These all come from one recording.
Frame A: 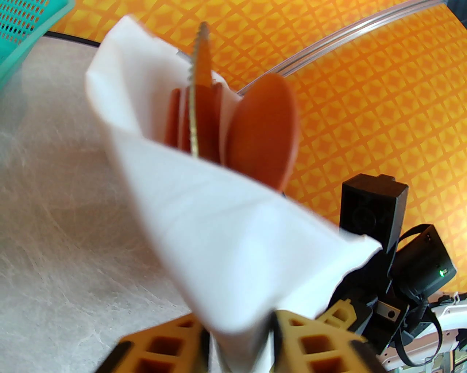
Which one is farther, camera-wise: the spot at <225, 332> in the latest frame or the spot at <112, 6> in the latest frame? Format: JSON {"value": "spot at <112, 6> in the latest frame"}
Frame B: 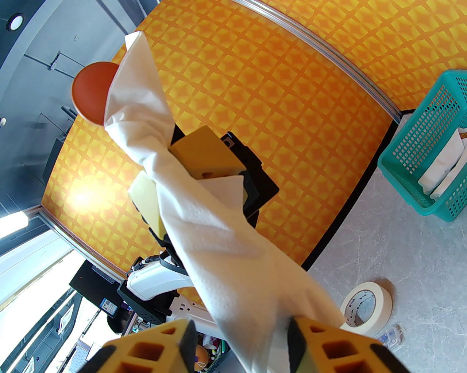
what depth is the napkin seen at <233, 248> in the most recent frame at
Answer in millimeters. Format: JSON {"value_mm": 89}
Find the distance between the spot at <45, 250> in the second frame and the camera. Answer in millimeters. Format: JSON {"value_mm": 2732}
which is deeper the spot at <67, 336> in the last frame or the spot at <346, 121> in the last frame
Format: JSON {"value": "spot at <67, 336> in the last frame"}
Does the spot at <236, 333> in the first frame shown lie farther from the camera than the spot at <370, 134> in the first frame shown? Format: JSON {"value": false}
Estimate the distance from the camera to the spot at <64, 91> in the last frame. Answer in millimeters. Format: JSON {"value_mm": 2201}
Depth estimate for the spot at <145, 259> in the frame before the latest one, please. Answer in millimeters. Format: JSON {"value_mm": 270}
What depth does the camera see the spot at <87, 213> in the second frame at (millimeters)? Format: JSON {"value_mm": 714}
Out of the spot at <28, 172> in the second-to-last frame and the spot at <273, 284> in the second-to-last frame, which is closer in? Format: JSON {"value": "spot at <273, 284> in the second-to-last frame"}
